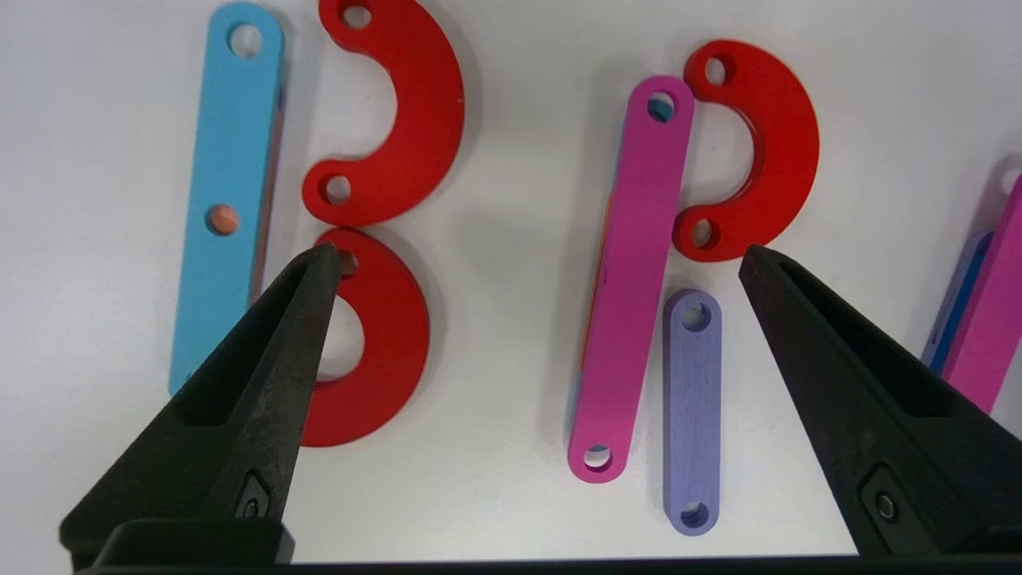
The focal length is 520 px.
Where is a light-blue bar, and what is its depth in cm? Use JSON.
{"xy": [227, 200], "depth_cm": 14.9}
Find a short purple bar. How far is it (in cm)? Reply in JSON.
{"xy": [692, 407], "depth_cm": 17.4}
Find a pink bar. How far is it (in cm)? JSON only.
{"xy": [635, 272], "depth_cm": 16.0}
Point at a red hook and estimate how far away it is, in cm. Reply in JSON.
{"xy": [766, 151], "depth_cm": 16.2}
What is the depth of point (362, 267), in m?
0.16
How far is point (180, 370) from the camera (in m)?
0.15
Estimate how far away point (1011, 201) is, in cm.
16.9
